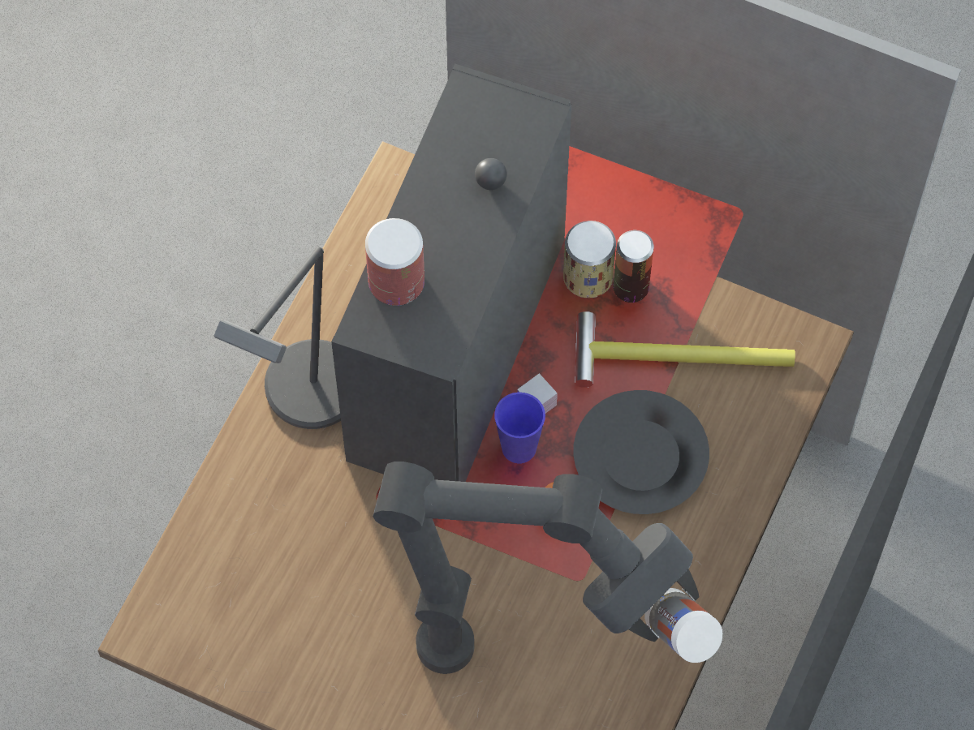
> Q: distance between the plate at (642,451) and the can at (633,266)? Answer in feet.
About 0.9 feet
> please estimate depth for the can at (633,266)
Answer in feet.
About 12.4 feet
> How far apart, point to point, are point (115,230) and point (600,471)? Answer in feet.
About 5.1 feet
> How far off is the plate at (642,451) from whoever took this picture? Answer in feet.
About 12.4 feet
